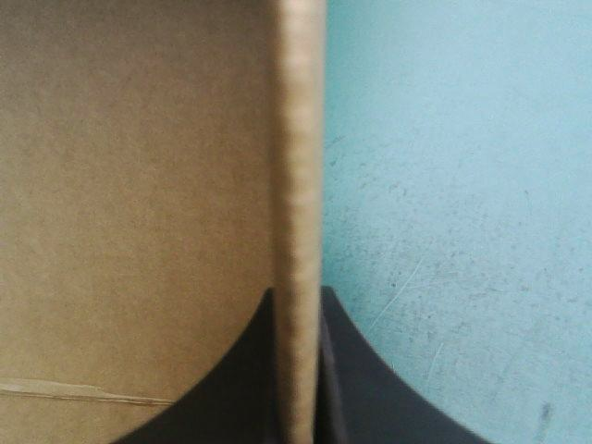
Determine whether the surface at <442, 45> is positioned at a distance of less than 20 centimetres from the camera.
Nope.
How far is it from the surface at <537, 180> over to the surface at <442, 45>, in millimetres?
Approximately 132 millimetres.
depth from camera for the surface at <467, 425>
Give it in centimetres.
Approximately 29.1 centimetres.
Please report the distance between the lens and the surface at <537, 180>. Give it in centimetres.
Approximately 33.3 centimetres.
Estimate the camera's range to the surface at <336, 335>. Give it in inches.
Approximately 3.7 inches.
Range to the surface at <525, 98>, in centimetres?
Approximately 35.3 centimetres.
